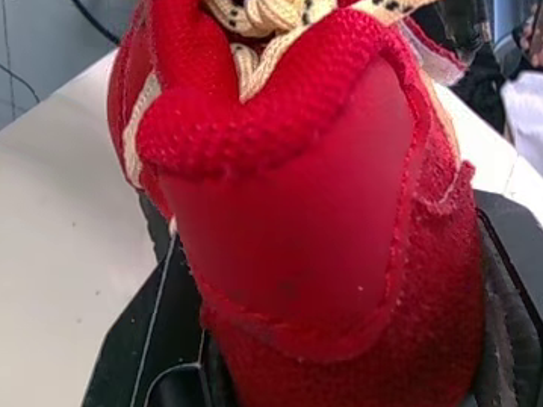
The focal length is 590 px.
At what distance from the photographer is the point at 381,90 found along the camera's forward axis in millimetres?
62

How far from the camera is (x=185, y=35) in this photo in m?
0.07

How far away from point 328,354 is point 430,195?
0.85 inches

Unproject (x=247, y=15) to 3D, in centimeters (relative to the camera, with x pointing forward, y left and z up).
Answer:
(6.9, 0.3, 2.2)

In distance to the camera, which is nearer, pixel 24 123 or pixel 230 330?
pixel 230 330

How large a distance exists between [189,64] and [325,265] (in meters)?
0.03

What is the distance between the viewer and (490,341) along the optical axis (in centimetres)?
7.4

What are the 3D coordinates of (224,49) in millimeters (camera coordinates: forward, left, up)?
(66, 5, 17)

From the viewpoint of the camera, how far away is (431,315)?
0.07 meters

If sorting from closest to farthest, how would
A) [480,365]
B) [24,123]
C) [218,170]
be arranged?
[218,170] → [480,365] → [24,123]

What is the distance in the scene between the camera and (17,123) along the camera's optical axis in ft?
1.36

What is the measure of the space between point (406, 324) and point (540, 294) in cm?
1.6

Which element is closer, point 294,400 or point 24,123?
point 294,400

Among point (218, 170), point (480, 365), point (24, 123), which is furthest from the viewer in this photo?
point (24, 123)

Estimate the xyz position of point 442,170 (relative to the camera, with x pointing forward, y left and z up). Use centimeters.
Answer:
(7.0, -2.1, 0.4)

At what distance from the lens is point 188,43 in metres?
0.07

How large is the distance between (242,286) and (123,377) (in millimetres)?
17

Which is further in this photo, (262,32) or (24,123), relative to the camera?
(24,123)

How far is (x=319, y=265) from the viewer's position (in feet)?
0.20

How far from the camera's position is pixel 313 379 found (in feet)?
0.22

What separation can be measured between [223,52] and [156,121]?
0.46 inches

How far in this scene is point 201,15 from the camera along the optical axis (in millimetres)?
68
